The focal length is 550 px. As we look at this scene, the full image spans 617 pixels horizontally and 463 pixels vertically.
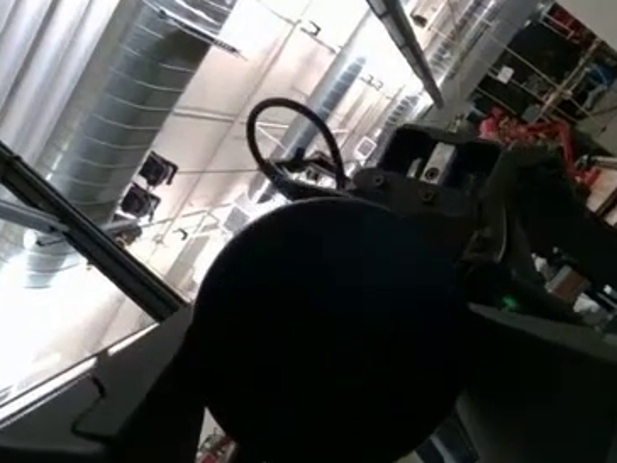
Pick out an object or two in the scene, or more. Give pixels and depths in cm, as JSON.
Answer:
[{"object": "disc", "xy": [333, 340], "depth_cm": 8.8}]

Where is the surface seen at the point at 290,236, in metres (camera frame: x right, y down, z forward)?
(-0.003, 0.001, 0.086)

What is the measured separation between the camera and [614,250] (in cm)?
52.4

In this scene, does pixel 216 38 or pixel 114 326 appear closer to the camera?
pixel 216 38

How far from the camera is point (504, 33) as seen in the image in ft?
17.224

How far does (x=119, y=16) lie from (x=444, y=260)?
2695mm

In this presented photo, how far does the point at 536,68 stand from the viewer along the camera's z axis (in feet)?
17.793

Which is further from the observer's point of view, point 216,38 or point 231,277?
point 216,38

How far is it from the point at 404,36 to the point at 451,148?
14.265 ft

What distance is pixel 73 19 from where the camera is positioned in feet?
7.299

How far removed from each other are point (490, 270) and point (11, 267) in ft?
9.549

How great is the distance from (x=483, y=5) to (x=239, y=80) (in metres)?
2.526

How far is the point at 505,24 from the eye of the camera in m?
5.242

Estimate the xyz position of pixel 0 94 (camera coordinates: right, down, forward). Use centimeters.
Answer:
(-123.3, -54.9, 212.7)

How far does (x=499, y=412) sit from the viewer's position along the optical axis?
0.275 feet

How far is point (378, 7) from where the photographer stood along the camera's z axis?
3666 mm

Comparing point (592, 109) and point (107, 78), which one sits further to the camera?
point (592, 109)

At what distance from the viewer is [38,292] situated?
3.053 m
